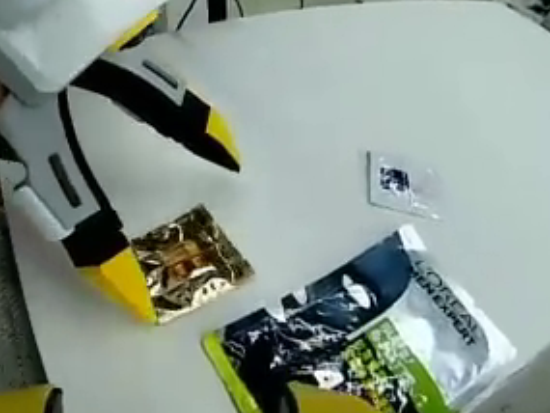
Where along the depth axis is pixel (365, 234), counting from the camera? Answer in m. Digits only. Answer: 0.267
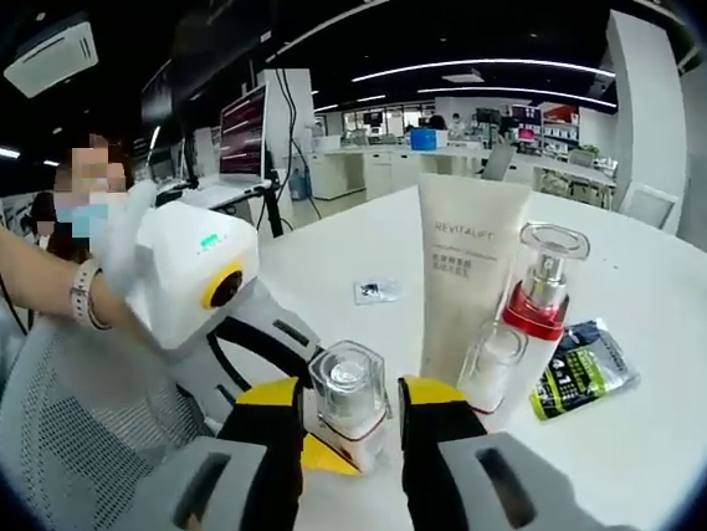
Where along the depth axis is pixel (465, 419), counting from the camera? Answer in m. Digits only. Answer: 0.067
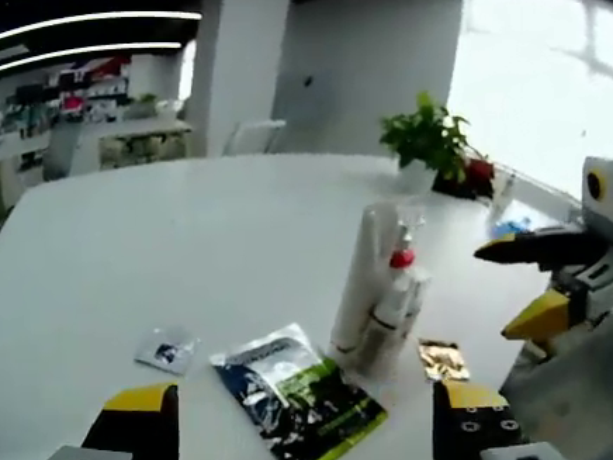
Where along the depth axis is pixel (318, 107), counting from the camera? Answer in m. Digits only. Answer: 3.053
